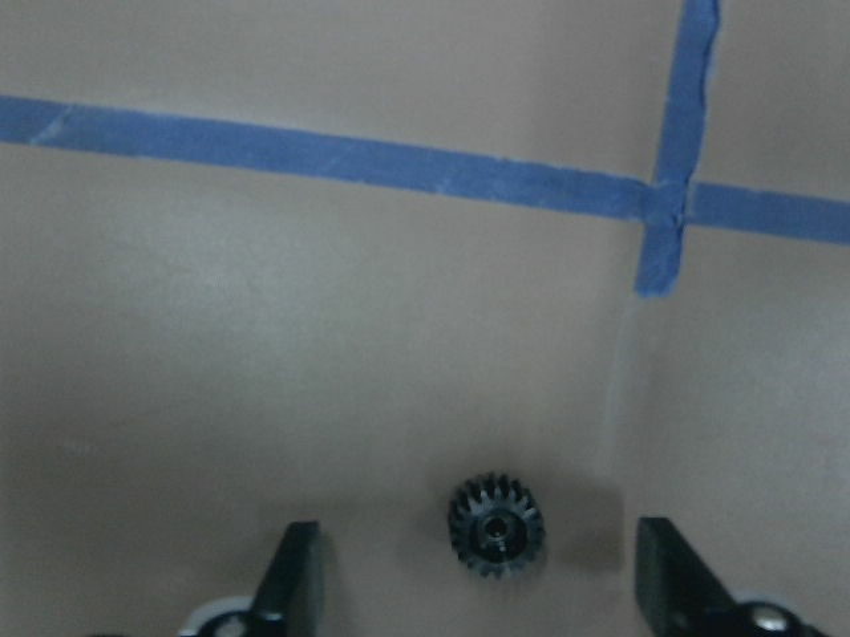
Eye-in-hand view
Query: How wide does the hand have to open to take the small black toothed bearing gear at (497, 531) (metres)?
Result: Around 0.021 metres
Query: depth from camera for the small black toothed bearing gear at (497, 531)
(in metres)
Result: Around 0.144 metres
